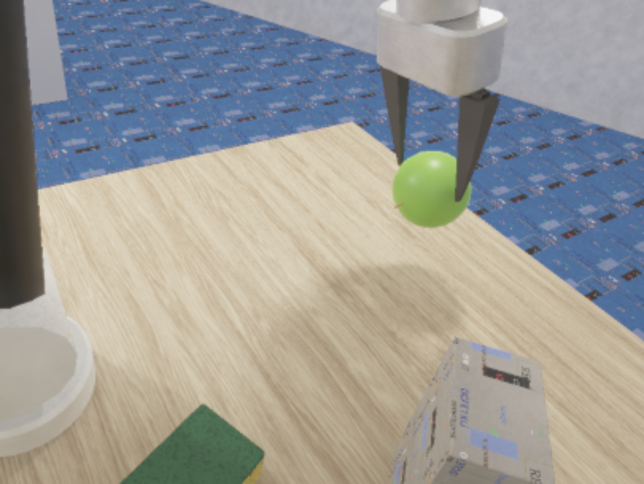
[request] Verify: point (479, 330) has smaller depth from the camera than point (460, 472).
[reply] No.
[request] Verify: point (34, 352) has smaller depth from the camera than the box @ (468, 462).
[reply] No.
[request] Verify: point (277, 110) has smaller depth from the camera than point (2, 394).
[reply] No.
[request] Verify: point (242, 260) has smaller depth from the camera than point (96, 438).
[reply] No.
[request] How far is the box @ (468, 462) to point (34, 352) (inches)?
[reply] 11.6
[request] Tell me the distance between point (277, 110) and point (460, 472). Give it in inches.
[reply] 91.4
